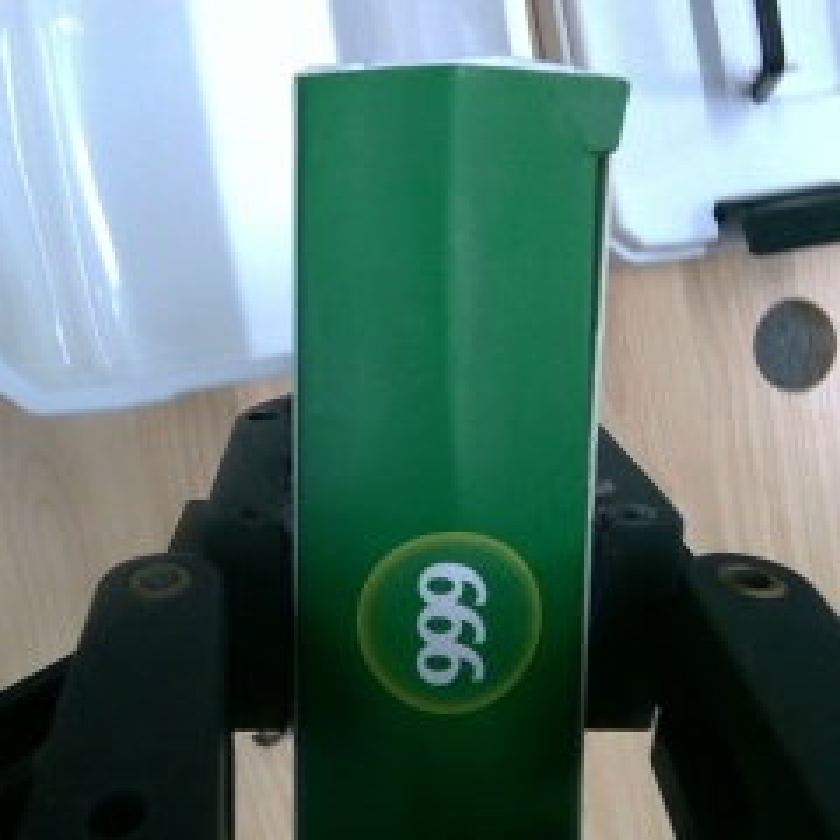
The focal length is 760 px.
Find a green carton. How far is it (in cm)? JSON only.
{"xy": [449, 148], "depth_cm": 6.7}
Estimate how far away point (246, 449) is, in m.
0.103
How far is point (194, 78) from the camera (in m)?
0.344
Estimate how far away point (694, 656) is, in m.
0.069
